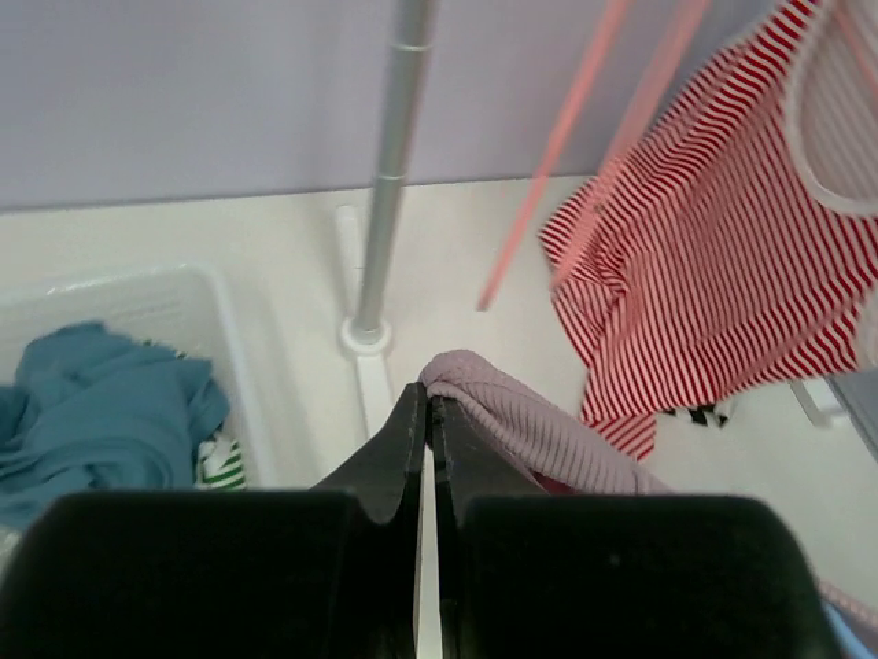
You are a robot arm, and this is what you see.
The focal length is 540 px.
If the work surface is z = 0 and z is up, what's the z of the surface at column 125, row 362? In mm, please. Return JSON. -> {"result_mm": 97}
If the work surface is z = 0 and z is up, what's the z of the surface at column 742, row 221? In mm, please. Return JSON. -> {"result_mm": 165}
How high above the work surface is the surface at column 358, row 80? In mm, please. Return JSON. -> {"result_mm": 172}
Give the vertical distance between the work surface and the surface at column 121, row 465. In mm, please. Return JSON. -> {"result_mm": 102}
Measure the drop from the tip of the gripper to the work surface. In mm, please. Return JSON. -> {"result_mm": 393}
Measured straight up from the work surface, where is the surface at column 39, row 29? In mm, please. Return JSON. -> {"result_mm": 226}
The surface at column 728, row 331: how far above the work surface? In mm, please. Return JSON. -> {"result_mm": 93}
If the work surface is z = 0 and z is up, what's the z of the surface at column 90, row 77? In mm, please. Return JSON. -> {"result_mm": 180}
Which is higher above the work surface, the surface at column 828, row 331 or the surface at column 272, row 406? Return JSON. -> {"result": "surface at column 828, row 331"}
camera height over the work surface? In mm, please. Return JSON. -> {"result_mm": 530}
